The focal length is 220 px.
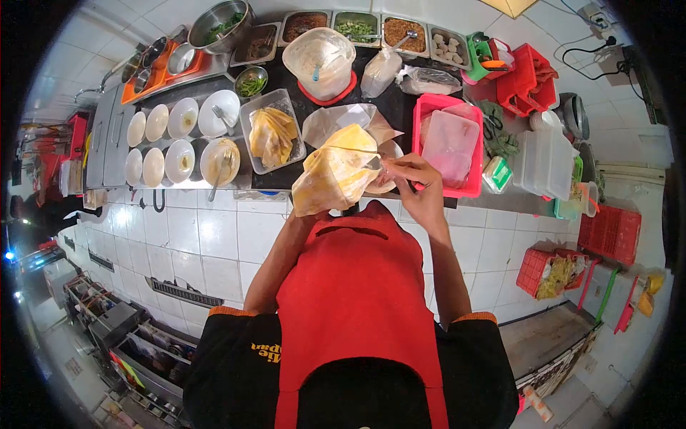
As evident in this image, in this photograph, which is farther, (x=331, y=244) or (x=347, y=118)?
(x=347, y=118)

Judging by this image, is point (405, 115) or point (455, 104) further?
point (405, 115)

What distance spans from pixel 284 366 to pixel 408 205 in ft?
0.985

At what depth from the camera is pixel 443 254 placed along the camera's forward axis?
0.372m

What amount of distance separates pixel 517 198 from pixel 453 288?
0.638 m

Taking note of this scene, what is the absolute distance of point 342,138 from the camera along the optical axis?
0.352 m

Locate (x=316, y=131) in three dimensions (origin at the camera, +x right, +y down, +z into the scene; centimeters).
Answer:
(-8.4, -26.2, 61.9)

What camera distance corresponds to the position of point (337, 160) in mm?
361

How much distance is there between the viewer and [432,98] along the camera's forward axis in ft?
1.786

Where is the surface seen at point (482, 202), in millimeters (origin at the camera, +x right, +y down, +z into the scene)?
(515, -61, 703)

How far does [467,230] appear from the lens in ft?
5.386

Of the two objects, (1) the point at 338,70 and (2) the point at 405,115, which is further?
(2) the point at 405,115

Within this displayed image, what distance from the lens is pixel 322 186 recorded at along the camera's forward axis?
0.366 m

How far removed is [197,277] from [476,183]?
85.28 inches

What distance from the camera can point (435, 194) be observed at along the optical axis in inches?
13.36

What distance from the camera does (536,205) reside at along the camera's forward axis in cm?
72.1

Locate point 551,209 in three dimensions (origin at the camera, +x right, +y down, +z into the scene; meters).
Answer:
(1.045, -0.048, 0.737)

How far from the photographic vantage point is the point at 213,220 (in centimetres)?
161.3

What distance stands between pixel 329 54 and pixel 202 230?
1.718 metres

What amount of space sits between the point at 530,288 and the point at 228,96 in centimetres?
256.0

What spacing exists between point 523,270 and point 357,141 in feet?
7.533
